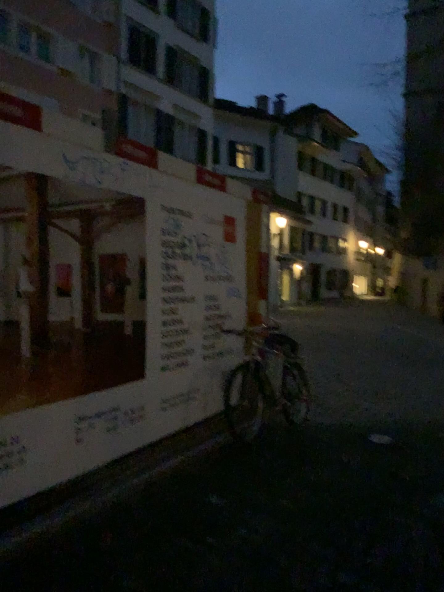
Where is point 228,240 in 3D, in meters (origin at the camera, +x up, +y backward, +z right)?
(0.45, -4.45, 0.07)

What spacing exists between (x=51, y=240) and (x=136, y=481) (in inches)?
63.8

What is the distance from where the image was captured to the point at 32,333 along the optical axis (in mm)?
2656

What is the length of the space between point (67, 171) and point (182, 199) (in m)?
1.17

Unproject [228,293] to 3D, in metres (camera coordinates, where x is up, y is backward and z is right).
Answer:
(-0.04, -4.48, 0.07)

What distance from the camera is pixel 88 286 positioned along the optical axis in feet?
9.86

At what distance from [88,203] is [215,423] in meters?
2.31

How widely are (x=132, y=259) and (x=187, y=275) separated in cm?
72

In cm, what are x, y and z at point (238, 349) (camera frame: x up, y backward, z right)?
(-56, -463, 16)

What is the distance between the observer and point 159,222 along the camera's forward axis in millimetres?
3664

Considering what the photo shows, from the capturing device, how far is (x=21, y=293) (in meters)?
2.57

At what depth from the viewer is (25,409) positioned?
2631 millimetres

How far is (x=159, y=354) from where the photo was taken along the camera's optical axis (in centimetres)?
368

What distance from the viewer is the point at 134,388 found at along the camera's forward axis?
3383 millimetres

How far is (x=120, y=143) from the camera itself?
3365 millimetres

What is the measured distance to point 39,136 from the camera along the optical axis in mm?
2719
